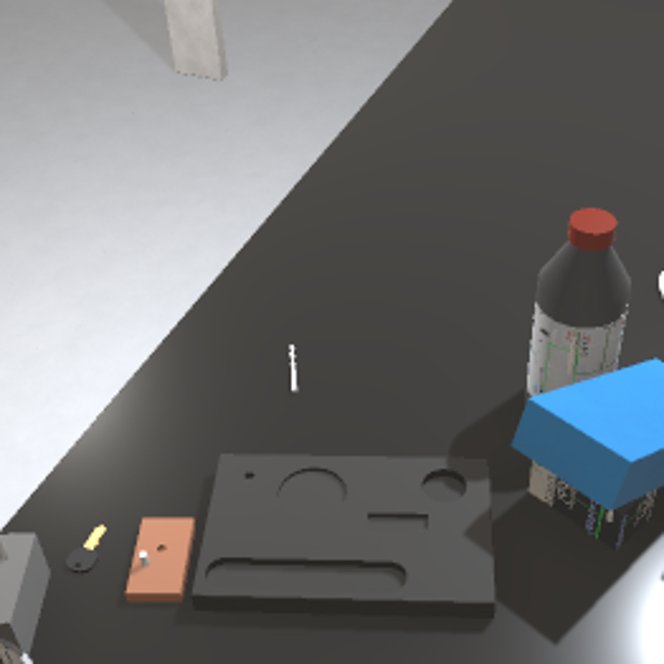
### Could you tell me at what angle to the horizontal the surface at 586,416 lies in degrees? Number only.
20

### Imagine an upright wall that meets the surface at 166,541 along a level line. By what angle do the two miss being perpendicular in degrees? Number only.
1

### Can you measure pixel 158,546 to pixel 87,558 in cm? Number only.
4.8

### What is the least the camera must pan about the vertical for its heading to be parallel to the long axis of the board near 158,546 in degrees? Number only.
5

